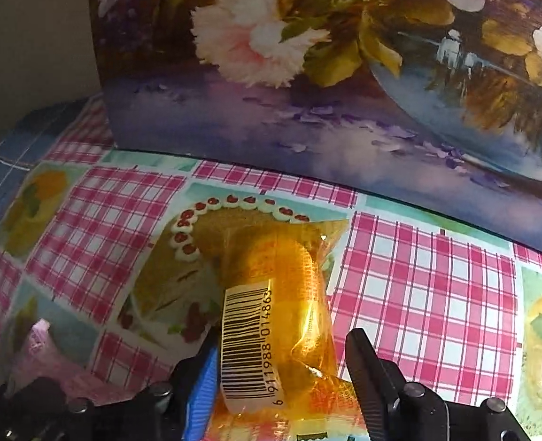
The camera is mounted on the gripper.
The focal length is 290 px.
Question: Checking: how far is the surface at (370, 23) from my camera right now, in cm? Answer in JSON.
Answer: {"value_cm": 12.0}

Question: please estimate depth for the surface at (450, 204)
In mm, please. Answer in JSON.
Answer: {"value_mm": 163}

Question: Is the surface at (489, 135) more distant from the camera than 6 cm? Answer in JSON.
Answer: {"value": true}

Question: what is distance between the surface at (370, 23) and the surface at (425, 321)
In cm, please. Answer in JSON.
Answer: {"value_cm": 16.3}

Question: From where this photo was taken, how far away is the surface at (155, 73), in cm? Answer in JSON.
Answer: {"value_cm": 18.5}

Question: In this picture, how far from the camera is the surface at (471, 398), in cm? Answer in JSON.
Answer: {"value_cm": 10.3}

